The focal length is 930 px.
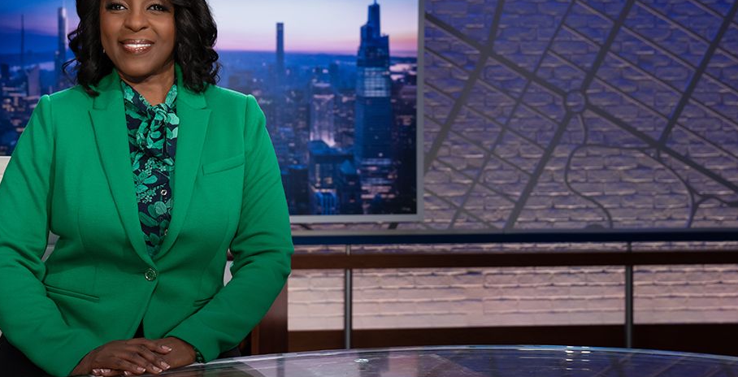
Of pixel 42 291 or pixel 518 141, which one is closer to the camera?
pixel 42 291

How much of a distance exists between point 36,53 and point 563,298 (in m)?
2.66

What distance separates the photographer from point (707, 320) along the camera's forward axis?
4.56m

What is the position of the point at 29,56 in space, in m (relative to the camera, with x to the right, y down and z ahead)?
(-1.40, -0.54, 3.78)

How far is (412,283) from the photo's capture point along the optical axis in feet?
14.6

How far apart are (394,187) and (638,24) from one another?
138cm

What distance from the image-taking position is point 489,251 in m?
4.42

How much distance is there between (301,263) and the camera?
412 cm

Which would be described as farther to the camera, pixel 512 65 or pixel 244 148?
pixel 512 65

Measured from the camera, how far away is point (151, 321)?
156cm

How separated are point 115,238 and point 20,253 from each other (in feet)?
0.51

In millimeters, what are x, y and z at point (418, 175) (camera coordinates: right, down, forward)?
(217, -55, 4058)

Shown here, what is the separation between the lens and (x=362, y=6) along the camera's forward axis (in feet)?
13.1

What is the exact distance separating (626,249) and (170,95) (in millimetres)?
3266

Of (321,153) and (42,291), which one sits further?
(321,153)

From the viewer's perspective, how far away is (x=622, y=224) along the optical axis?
14.3 feet

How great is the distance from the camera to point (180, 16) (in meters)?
1.63

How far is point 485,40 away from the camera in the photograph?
4.28m

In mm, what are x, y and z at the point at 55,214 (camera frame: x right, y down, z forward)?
(-536, 44, 1573)

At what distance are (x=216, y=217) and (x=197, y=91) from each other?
0.82 ft

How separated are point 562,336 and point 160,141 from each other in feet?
10.7
